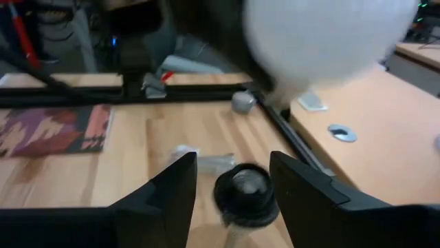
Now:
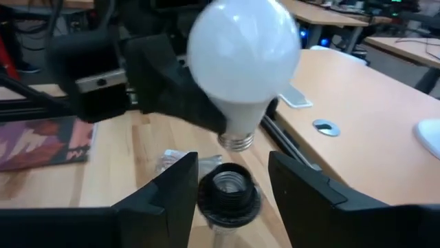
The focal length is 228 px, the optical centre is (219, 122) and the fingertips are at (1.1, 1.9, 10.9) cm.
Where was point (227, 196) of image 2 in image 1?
[245, 197]
